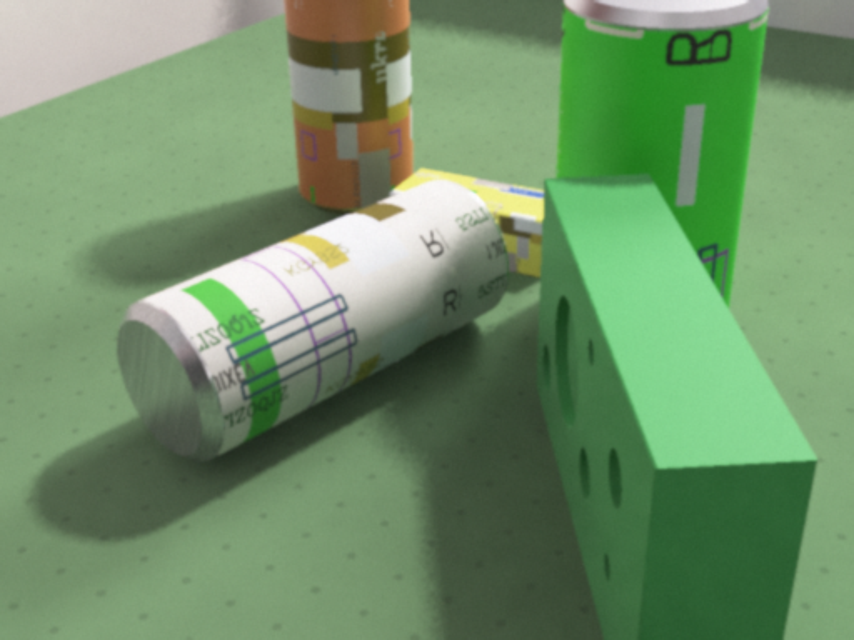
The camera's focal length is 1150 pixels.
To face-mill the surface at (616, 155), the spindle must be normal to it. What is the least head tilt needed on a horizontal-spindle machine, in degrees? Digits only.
0
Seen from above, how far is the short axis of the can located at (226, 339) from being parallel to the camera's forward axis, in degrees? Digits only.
45
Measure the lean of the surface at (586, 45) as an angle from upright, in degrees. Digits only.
0
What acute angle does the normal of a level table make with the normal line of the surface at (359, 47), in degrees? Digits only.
90
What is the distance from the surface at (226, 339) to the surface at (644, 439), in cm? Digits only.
14
